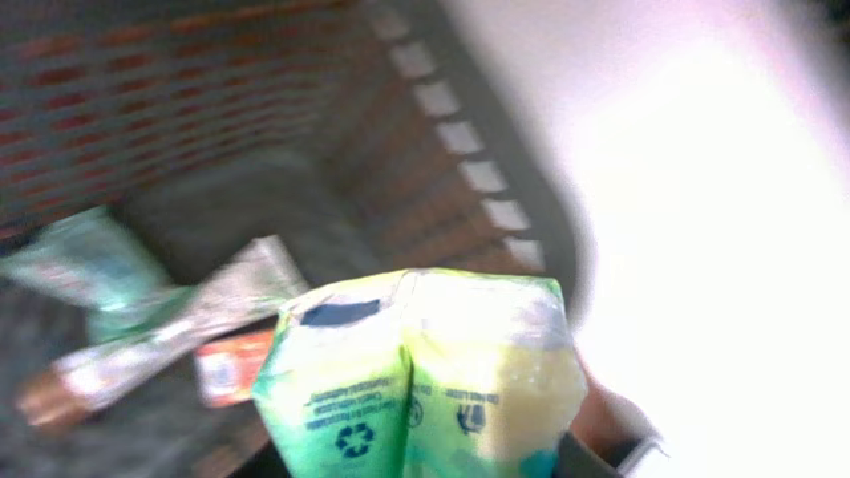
To centre the grey basket seen at column 296, row 120 in the photo, should the camera be panned left or right?
Left
Would a small pan to the left move the grey basket seen at column 296, row 120 closer to the edge of the picture?
No
If the hand sits mid-frame, which side of it, left or right, has more room to spare because of the Pantene tube seen at column 246, row 291?
Right
